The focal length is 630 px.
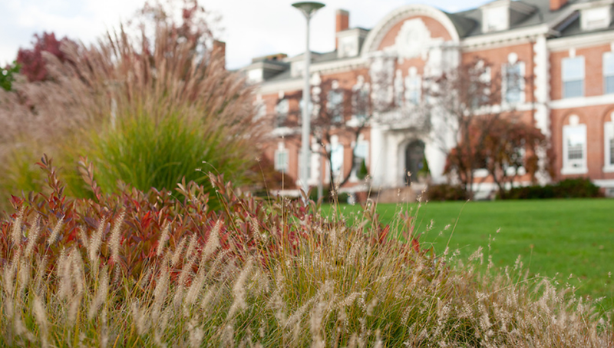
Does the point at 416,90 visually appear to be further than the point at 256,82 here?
Yes

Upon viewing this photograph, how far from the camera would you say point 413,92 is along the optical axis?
91.1 ft

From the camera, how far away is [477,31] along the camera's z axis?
88.6 feet

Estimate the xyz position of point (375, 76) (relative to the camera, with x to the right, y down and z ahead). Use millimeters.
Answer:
(2753, -3907, 25328)

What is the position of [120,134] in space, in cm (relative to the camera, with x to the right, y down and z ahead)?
(-143, -31, 483)

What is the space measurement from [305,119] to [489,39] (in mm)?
16807

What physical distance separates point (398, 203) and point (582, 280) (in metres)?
2.61

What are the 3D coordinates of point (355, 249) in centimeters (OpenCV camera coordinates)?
(21, 33, 275)

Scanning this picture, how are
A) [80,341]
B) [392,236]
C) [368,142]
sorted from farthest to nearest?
1. [368,142]
2. [392,236]
3. [80,341]

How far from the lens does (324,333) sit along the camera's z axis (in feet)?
7.34

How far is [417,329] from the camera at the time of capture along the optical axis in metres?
2.75

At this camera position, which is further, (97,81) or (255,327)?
(97,81)

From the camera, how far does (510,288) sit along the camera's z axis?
10.3 ft

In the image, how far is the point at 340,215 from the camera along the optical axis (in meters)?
3.30

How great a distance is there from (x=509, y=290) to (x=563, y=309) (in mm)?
453

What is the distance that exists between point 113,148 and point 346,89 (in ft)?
66.9

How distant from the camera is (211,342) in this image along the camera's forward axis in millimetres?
2273

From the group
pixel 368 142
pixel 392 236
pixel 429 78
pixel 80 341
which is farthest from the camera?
pixel 368 142

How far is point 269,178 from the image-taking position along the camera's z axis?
6.13 m

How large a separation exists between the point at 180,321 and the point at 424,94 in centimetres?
2289

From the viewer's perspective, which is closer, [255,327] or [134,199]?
[255,327]

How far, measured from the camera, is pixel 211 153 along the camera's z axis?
4.92 meters

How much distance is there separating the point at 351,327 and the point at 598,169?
24.1m
